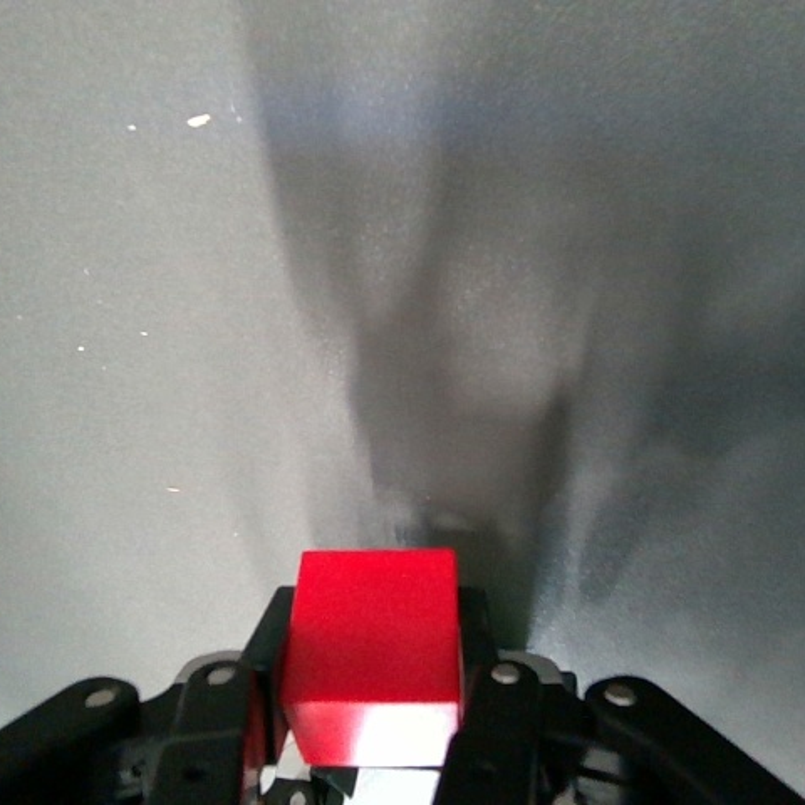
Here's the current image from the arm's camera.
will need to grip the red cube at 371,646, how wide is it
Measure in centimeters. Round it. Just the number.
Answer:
3
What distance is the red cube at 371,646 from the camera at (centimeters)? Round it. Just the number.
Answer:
12
